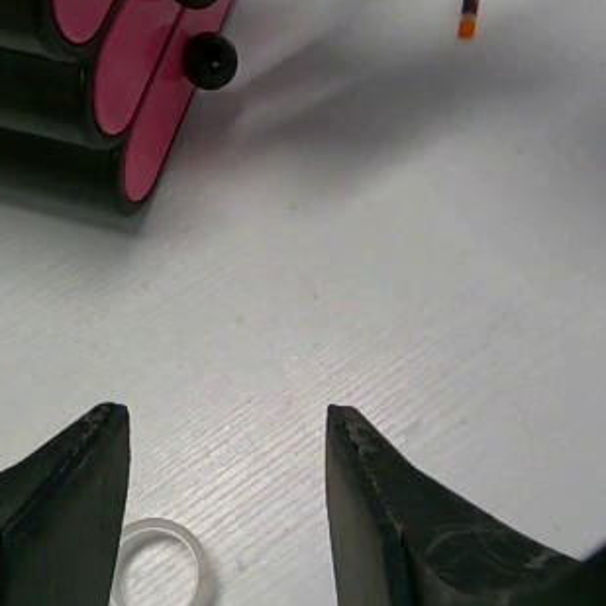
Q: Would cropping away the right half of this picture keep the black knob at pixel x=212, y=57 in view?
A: yes
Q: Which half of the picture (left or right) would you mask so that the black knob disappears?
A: left
